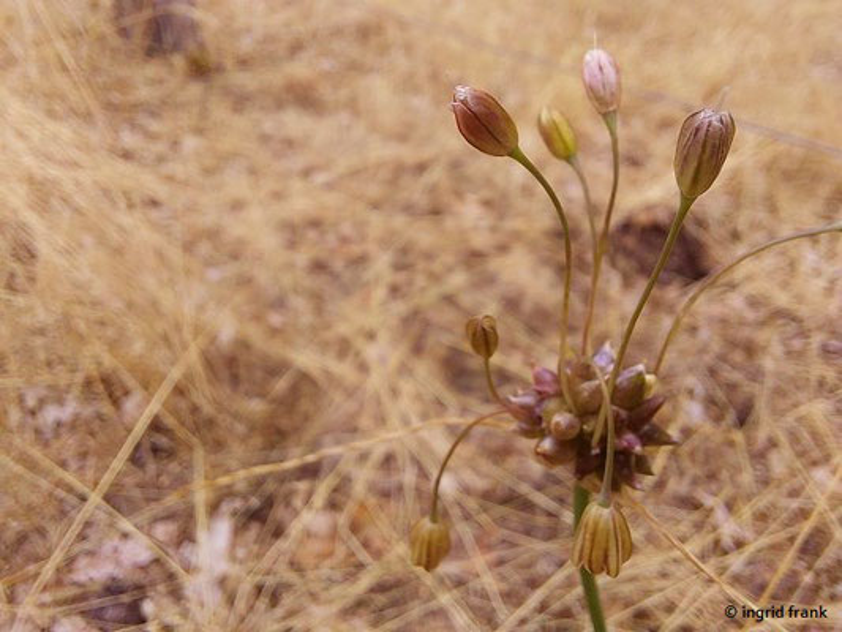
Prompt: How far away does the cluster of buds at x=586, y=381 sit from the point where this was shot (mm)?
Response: 101 mm.

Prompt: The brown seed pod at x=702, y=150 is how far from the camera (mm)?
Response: 86 mm.

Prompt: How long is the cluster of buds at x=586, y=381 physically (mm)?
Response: 40 mm.

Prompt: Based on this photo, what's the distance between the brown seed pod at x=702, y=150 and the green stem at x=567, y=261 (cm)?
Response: 1.7 cm.

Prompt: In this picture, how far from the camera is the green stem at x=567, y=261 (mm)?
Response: 99 mm.

